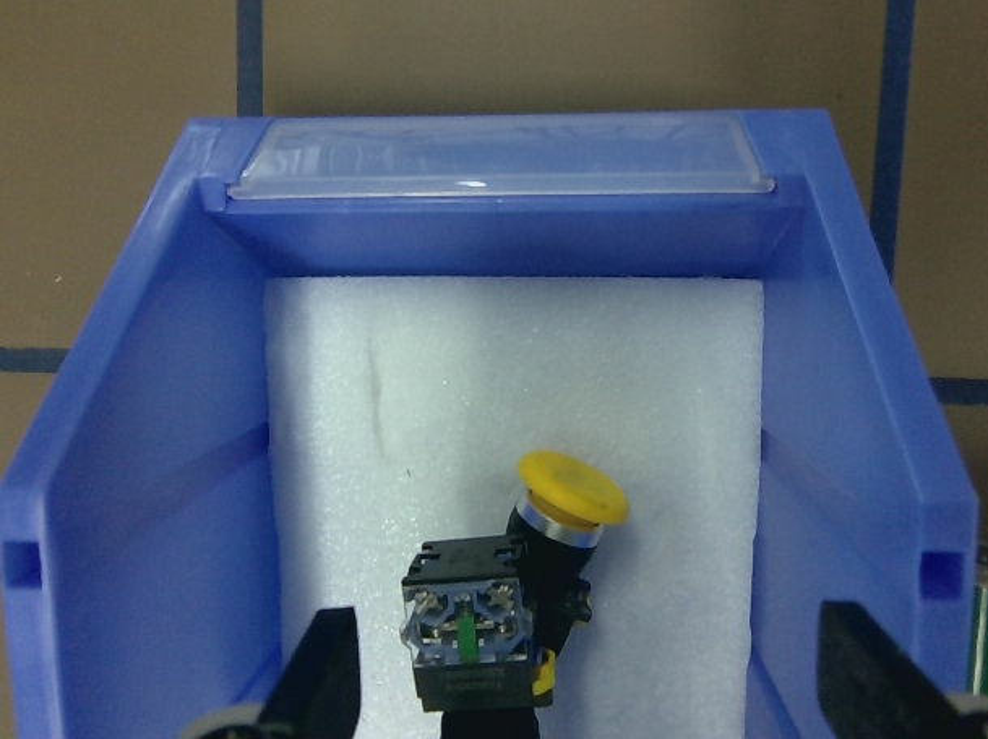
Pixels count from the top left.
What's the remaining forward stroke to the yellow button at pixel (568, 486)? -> Approximately 0.070 m
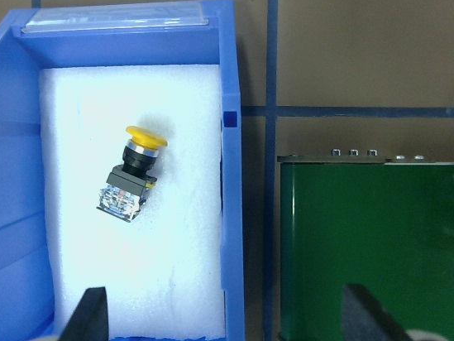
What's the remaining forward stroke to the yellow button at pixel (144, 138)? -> Approximately 0.168 m
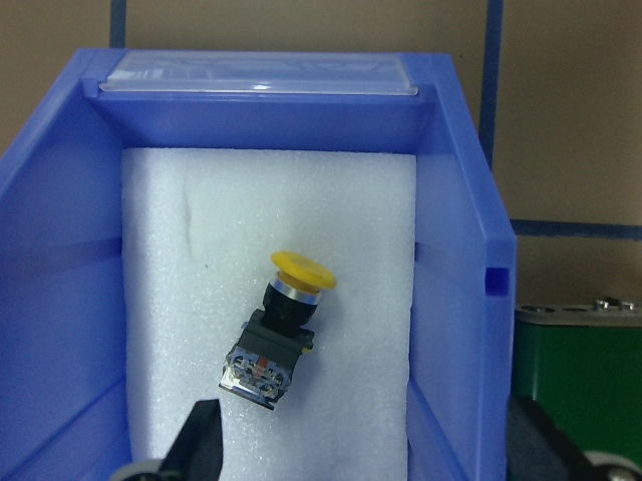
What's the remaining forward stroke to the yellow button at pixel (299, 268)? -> Approximately 0.083 m
